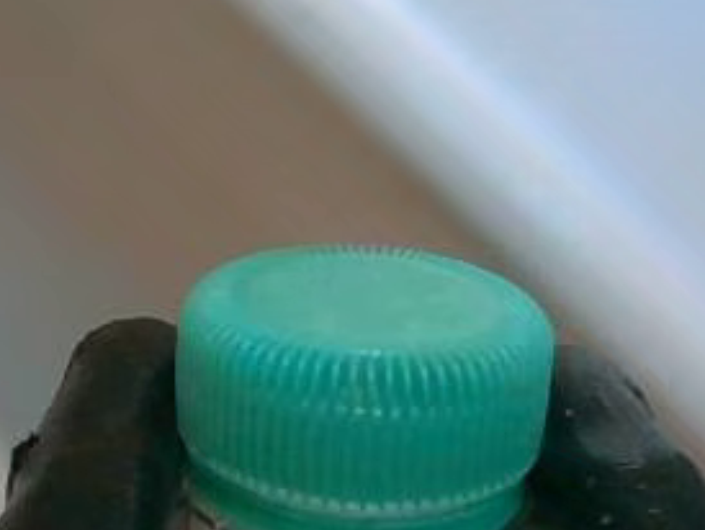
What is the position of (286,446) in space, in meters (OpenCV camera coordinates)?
(-0.005, 0.013, 0.072)

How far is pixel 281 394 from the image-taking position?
71 mm

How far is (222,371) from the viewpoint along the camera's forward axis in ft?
0.24

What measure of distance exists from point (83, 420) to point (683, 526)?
0.141ft

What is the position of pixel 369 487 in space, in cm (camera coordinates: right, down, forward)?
(0.1, 1.6, 7.2)

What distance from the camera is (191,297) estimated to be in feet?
0.27

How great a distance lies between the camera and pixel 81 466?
0.232 ft

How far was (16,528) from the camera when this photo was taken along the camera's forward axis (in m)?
0.06

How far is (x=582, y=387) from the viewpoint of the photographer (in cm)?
8.6

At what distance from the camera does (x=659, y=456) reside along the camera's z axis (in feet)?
0.25

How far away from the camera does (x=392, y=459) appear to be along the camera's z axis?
0.07 metres

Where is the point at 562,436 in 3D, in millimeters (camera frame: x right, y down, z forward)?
(16, 13, 79)

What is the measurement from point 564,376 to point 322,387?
2.6 centimetres

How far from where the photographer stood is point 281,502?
0.239 feet
